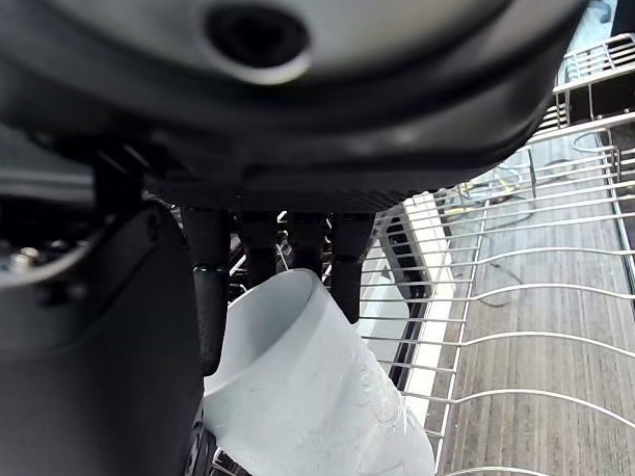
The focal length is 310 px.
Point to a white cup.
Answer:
[314,406]

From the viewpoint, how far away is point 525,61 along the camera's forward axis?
4.9cm

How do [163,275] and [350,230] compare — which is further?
[350,230]

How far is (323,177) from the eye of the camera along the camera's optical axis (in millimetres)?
62

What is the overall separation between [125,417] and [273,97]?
0.064 m

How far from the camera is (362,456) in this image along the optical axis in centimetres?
11.3

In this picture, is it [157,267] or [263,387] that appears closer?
[157,267]

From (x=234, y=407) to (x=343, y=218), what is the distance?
0.080 m

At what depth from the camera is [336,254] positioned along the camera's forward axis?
0.489 ft

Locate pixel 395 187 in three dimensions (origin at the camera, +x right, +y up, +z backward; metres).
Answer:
(0.017, 0.011, -0.069)

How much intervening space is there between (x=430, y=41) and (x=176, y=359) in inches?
2.95

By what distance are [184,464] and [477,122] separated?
10.2 centimetres

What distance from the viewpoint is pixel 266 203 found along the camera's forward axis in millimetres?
77

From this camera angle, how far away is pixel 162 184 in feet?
0.201

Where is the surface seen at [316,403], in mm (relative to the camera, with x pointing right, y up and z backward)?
(0, -56, -104)

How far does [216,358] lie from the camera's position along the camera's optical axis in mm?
118

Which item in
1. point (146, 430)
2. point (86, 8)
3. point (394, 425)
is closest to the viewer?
point (86, 8)

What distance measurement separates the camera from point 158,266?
0.061m
